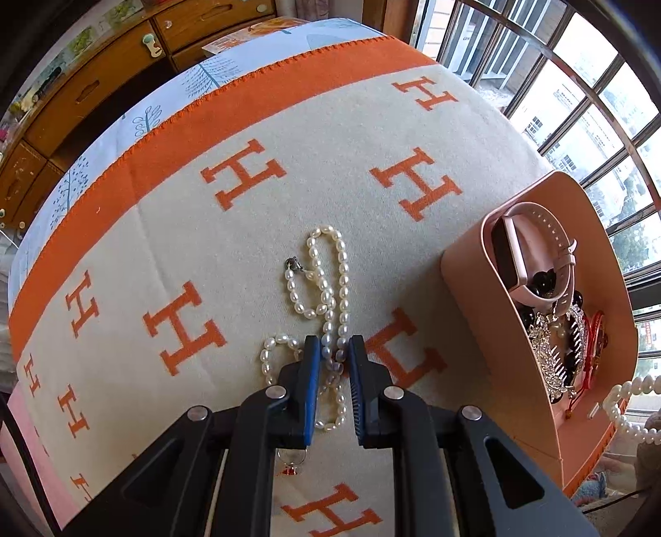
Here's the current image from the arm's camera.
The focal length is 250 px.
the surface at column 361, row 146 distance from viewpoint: 15.4 cm
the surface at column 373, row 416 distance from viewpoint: 7.0 cm
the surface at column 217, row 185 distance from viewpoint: 14.9 cm
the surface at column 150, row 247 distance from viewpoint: 14.1 cm
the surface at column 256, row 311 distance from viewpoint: 13.3 cm
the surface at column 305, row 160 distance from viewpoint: 15.2 cm
